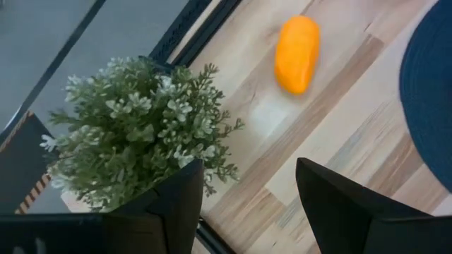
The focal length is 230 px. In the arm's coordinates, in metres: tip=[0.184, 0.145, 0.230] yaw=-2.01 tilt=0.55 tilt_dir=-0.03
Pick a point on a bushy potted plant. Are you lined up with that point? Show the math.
Bushy potted plant: at (134, 134)
Spot straight below the gripper: (275, 165)
Error right in the image ≈ -0.099 m
Error up in the image ≈ 0.027 m
Image right, in the arm's axes = (cos(yaw), sin(yaw)) = (cos(-2.01), sin(-2.01)) = (-0.425, -0.905)
Image up, in the arm's axes = (-sin(yaw), cos(yaw)) = (0.905, -0.425)
Move = error right × image right + error up × image up = -0.099 × (-0.425, -0.905) + 0.027 × (0.905, -0.425) = (0.067, 0.078) m
Target = tip + move = (0.184, 0.145) + (0.067, 0.078) = (0.251, 0.223) m
Distance to move = √(0.067² + 0.078²) = 0.103 m
Lined up (within 0.02 m)? 0.103 ≥ 0.02, so no
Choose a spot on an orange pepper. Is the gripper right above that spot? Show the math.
Orange pepper: at (296, 53)
Spot straight below the gripper: (275, 165)
Error right in the image ≈ 0.038 m
Error up in the image ≈ 0.148 m
Image right, in the arm's axes = (cos(yaw), sin(yaw)) = (cos(-2.01), sin(-2.01)) = (-0.425, -0.905)
Image up, in the arm's axes = (-sin(yaw), cos(yaw)) = (0.905, -0.425)
Move = error right × image right + error up × image up = 0.038 × (-0.425, -0.905) + 0.148 × (0.905, -0.425) = (0.118, -0.097) m
Target = tip + move = (0.184, 0.145) + (0.118, -0.097) = (0.302, 0.048) m
Distance to move = √(0.118² + (-0.097)²) = 0.153 m
Lined up (within 0.02 m)? 0.153 ≥ 0.02, so no
